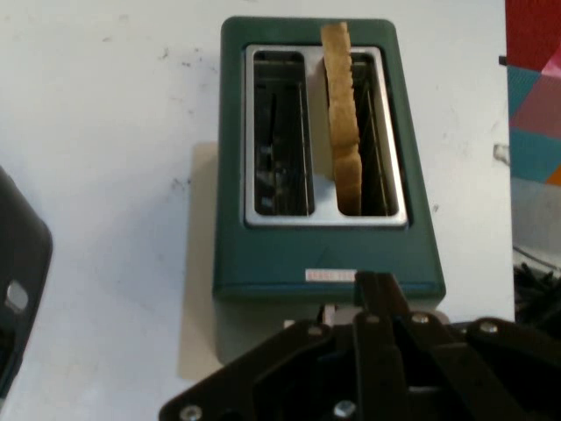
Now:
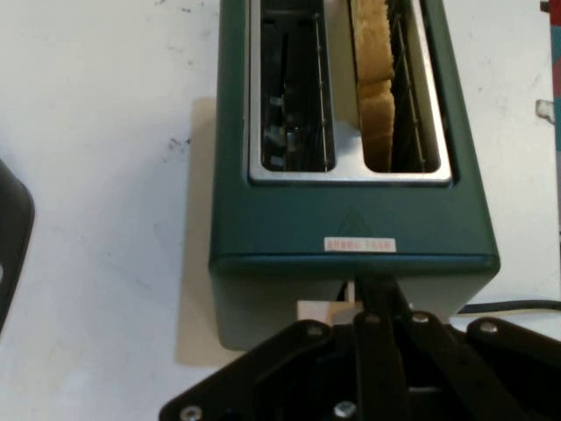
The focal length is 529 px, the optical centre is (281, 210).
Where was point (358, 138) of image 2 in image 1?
[333, 188]
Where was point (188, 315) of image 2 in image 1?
[189, 336]
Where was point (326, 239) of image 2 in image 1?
[307, 270]
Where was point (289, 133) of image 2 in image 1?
[277, 175]
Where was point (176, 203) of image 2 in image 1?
[178, 237]
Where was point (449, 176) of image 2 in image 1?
[405, 220]
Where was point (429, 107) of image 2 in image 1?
[390, 162]
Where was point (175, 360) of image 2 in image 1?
[177, 375]
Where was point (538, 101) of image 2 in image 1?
[496, 145]
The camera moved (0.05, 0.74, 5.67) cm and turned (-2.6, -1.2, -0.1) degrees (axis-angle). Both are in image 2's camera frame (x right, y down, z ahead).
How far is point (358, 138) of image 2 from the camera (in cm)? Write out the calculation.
Same point in image 1: (333, 188)
Lens distortion: small
Corrected for the turn = (333, 188) rotated by (2.6, 1.2, 0.1) degrees = (344, 164)
Shift in y = 164 − 138 = 26 px
Pixels from centre = 164 − 210 = -46 px
Depth = (focal length × move down − pixels from centre × move ahead) ÷ shift = (529 × 0.74 − (-46) × 5.67) ÷ 26 = (391.46 − (-260.82)) ÷ 26 = 652.28 ÷ 26 = 25.1 cm
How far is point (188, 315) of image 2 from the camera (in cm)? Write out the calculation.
Same point in image 1: (189, 336)
Lens distortion: small
Corrected for the turn = (189, 336) rotated by (2.6, 1.2, 0.1) degrees = (201, 310)
Shift in x = 201 − 188 = 13 px
Pixels from centre = 201 − 281 = -80 px
Depth = (focal length × move right − pixels from centre × move ahead) ÷ shift = (529 × 0.05 − (-80) × 5.67) ÷ 13 = (26.45 − (-453.6)) ÷ 13 = 480.05 ÷ 13 = 36.9 cm
